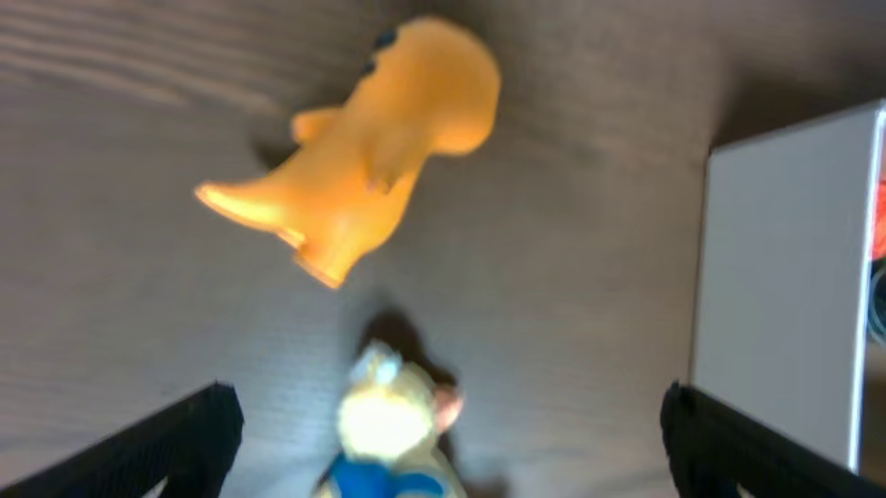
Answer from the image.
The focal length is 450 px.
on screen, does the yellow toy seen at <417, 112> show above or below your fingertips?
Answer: above
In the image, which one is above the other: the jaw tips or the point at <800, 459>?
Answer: the jaw tips
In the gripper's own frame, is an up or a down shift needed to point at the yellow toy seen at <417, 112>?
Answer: up
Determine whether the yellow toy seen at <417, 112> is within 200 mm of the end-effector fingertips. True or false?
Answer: true
